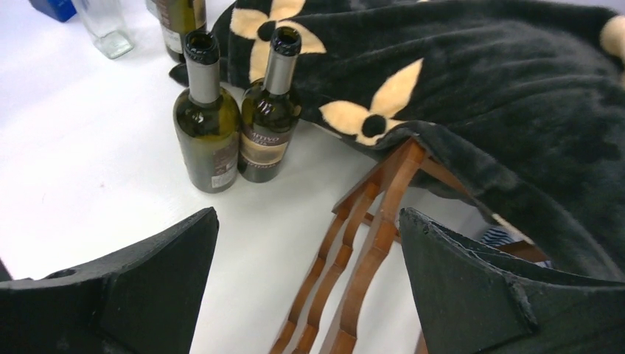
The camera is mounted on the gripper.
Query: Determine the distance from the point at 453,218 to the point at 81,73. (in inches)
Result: Close to 28.2in.
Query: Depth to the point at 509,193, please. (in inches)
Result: It's about 10.7in away.
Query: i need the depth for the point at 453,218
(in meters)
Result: 0.610m from the camera.
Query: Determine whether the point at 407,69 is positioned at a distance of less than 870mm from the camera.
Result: yes
